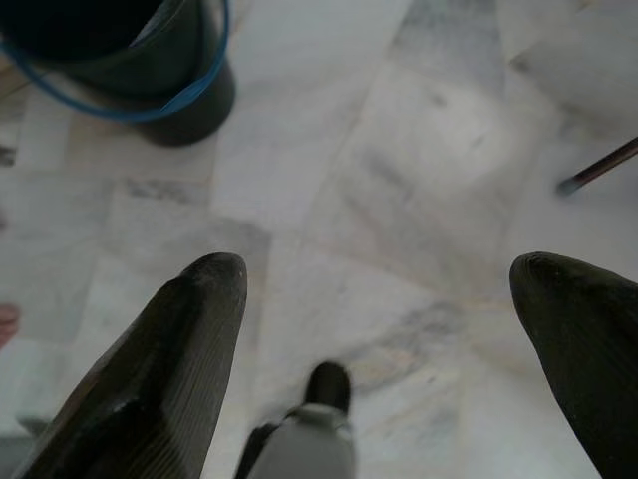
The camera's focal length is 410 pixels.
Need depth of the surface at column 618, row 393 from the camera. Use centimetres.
7 centimetres
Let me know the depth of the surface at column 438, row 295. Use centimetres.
67 centimetres
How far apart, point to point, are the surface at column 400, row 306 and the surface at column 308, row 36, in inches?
22 inches
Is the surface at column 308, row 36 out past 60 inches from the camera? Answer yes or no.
no
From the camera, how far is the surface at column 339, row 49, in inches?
31 inches
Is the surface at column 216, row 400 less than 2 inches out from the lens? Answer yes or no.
no
